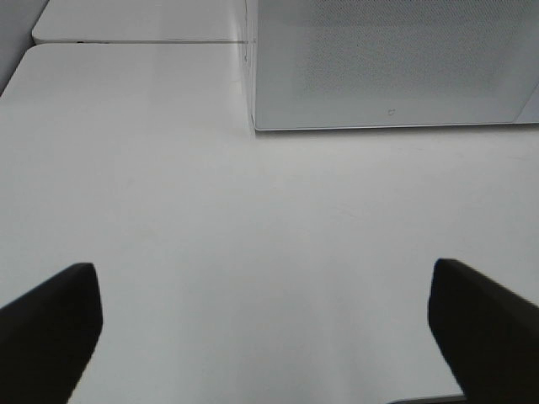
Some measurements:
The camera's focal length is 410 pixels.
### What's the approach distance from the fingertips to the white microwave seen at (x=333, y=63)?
36.1 centimeters

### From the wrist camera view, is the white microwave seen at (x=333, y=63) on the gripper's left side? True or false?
false

